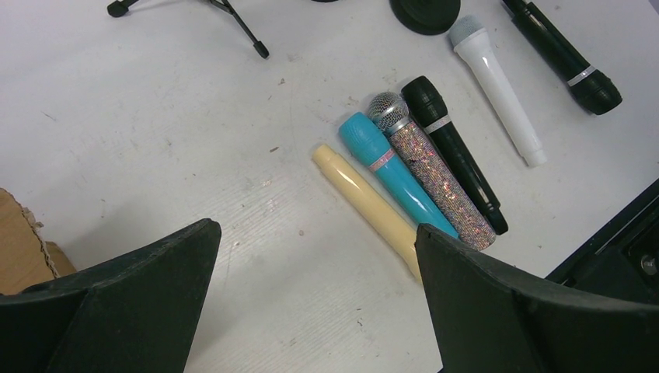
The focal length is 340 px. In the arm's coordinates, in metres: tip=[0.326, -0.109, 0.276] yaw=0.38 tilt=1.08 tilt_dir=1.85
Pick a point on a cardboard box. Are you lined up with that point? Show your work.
Cardboard box: at (35, 262)
Going straight down, the gripper lands at: (282, 244)
Error right in the image ≈ -0.170 m
Error up in the image ≈ -0.019 m
Image right, in the arm's axes = (cos(yaw), sin(yaw)) = (cos(0.38), sin(0.38)) = (0.929, 0.371)
Image up, in the arm's axes = (-sin(yaw), cos(yaw)) = (-0.371, 0.929)
Move = error right × image right + error up × image up = -0.170 × (0.929, 0.371) + (-0.019) × (-0.371, 0.929) = (-0.151, -0.081) m
New position = tip + move = (0.326, -0.109) + (-0.151, -0.081) = (0.175, -0.190) m
Length of the move = √((-0.151)² + (-0.081)²) = 0.171 m
Lined up (within 0.02 m)? 0.171 ≥ 0.02, so no
